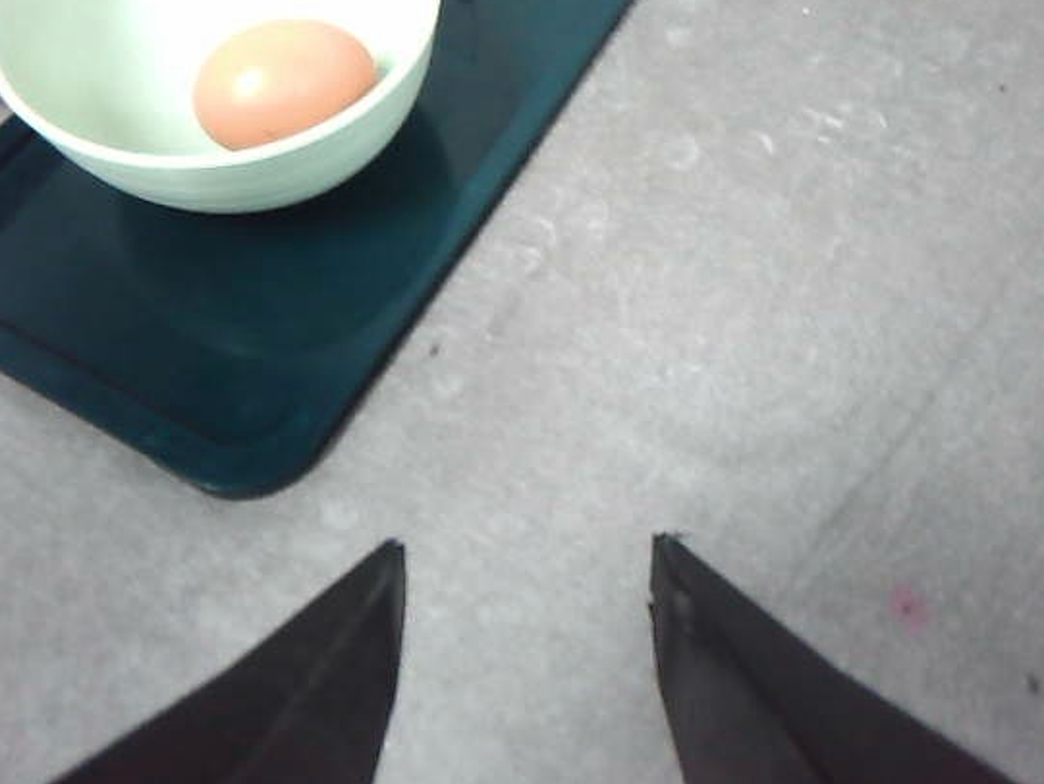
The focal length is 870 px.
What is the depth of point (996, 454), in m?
0.267
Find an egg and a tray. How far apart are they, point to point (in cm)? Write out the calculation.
Egg: pixel (280, 78), depth: about 27.1 cm
Tray: pixel (220, 340), depth: about 27.4 cm
Difference in the image plane: about 8.3 cm
Depth difference = 27.4 - 27.1 = 0.3 cm
Distance = sqrt(difference in the image plane^2 + depth difference^2) = sqrt(8.3^2 + 0.3^2) = 8.3 cm
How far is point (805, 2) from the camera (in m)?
0.348
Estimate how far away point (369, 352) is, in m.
0.270
